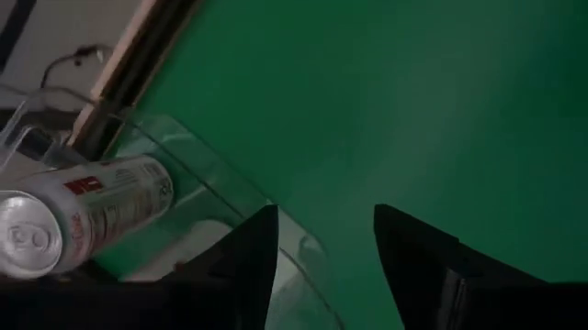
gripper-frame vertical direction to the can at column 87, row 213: down
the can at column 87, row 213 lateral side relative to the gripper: left
